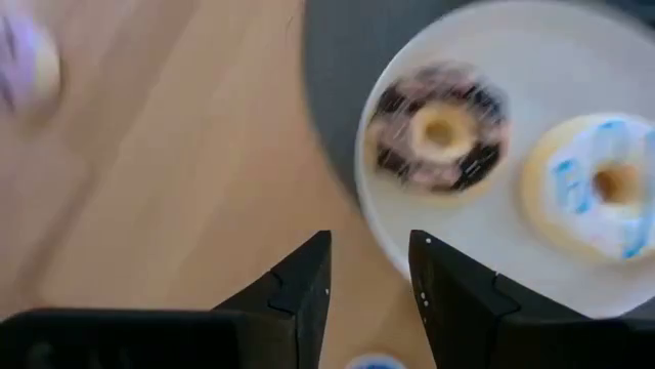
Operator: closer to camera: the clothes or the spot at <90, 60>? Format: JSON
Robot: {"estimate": null}
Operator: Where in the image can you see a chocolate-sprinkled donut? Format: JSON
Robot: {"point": [440, 128]}
